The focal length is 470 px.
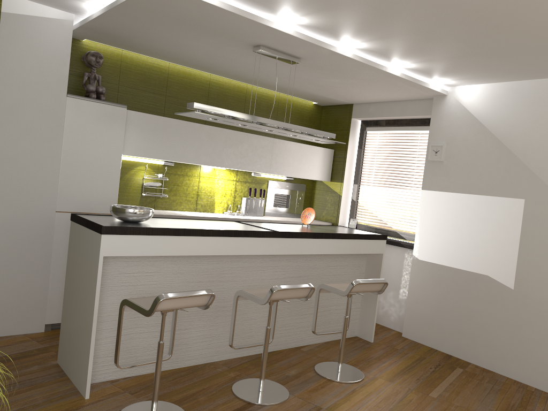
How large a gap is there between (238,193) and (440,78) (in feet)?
8.66

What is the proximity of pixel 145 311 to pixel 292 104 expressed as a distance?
4.19 m

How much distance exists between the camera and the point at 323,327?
15.6 feet

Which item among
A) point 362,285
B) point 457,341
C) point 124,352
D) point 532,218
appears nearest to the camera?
point 124,352

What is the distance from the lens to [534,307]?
4246 millimetres

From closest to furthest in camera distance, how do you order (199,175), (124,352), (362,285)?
(124,352) → (362,285) → (199,175)

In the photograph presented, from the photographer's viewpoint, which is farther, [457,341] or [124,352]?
[457,341]

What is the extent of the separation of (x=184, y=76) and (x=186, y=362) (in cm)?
306

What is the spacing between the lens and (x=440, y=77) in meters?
4.67

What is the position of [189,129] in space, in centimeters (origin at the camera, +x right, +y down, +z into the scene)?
(-89, -80, 498)

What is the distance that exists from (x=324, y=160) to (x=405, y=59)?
2245 millimetres

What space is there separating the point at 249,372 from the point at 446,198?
271 centimetres

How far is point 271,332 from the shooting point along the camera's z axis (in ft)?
12.2

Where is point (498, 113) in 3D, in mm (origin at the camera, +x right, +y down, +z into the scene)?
(2175, -889, 4598)

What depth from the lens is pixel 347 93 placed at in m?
5.55

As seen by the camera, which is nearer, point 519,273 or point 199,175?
point 519,273

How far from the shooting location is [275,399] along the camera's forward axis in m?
3.36

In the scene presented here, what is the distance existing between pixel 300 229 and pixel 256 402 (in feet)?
5.45

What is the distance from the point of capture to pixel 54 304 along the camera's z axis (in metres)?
4.19

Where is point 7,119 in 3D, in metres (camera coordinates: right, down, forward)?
(-2.13, -0.69, 3.80)

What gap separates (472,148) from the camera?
478 centimetres

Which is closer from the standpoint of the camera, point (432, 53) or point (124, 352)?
point (124, 352)

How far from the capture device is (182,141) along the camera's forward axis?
195 inches
